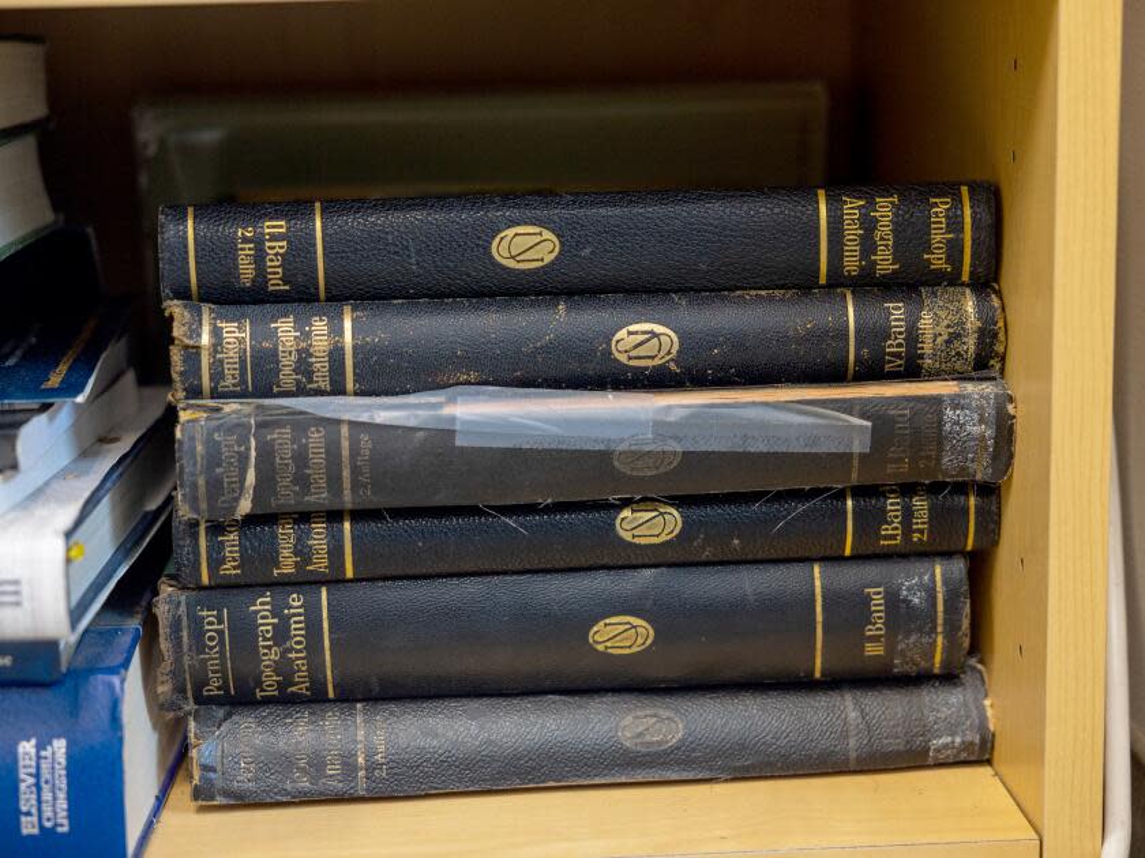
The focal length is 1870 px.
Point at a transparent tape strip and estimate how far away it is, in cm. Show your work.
Pixel: (603, 420)
Opposite edges: (276, 403), (868, 432)
Size in the image = sqrt((868 - 276)^2 + (432 - 403)^2) = 593 px
Physical size: about 19.3 cm
Depth = focal length * physical size / size in the image = 1870 * 19.3 / 593 = 60.9 cm
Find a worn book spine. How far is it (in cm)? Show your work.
Pixel: (582, 341)
Opposite edges: (173, 354), (998, 327)
Size in the image = sqrt((998 - 173)^2 + (354 - 327)^2) = 825 px
Physical size: about 27.2 cm
Depth = focal length * physical size / size in the image = 1870 * 27.2 / 825 = 61.7 cm
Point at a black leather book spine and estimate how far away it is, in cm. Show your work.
Pixel: (575, 244)
Opposite edges: (160, 258), (991, 230)
Size in the image = sqrt((991 - 160)^2 + (258 - 230)^2) = 831 px
Physical size: about 27.5 cm
Depth = focal length * physical size / size in the image = 1870 * 27.5 / 831 = 61.9 cm
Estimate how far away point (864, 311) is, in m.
0.619
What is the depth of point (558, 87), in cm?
76.1
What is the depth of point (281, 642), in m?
0.624
